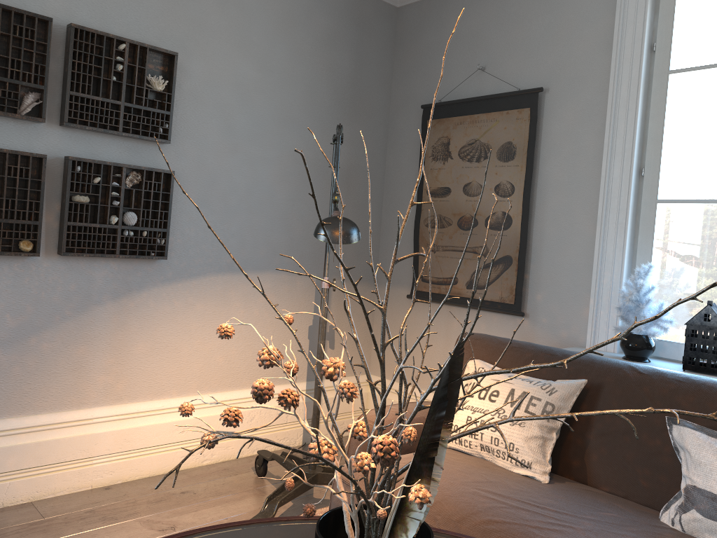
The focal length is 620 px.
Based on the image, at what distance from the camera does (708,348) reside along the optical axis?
237 centimetres

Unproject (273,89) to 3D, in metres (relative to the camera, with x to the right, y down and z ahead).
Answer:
(-0.45, -0.93, 3.29)

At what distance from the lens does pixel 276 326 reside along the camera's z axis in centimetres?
343

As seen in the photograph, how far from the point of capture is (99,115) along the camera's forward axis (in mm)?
2649

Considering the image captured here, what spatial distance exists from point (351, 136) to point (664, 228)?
5.89ft

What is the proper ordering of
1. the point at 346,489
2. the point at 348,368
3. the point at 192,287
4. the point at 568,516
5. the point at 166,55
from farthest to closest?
1. the point at 348,368
2. the point at 192,287
3. the point at 166,55
4. the point at 346,489
5. the point at 568,516

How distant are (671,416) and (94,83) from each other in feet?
8.45

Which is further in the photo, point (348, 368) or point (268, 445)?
point (348, 368)

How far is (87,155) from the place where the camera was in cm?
268

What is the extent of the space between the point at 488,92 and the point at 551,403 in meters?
1.83

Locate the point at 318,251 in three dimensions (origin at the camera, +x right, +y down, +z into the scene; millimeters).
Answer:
(-232, -76, 3582)

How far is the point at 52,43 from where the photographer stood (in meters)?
2.55

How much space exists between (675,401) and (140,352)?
7.33 ft

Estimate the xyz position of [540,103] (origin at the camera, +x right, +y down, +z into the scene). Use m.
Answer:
(0.91, -0.81, 3.10)

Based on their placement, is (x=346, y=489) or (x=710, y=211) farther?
(x=710, y=211)

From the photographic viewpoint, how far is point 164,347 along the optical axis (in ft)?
9.81

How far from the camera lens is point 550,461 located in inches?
84.0

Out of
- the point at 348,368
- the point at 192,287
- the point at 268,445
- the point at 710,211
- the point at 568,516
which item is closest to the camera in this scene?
the point at 568,516

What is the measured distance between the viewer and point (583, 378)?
225 centimetres

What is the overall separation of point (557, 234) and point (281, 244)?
1438 millimetres

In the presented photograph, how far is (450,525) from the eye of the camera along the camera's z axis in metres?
1.80

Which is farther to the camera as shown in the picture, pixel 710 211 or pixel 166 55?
pixel 166 55

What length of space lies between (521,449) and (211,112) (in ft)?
6.90
